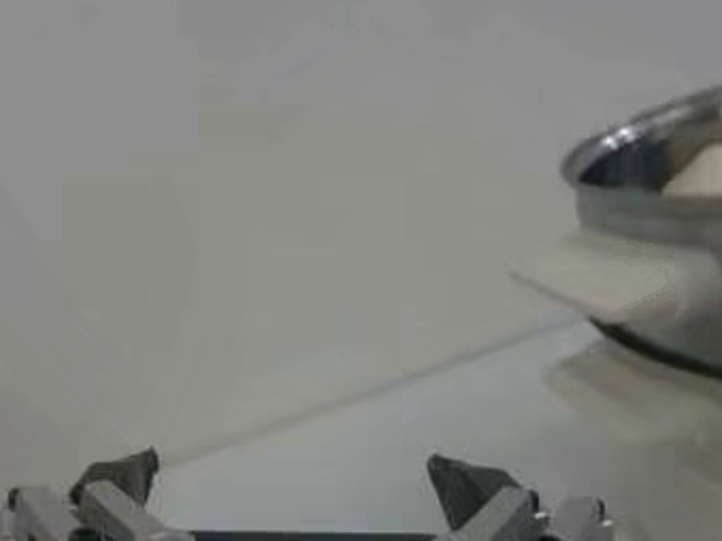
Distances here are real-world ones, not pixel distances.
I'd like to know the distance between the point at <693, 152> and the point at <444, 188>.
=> 24.1 cm
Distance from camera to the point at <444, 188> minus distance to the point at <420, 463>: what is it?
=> 10.6 cm
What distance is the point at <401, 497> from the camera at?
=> 51.1 cm
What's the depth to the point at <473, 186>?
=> 65.7 cm
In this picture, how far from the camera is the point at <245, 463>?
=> 60.9 cm
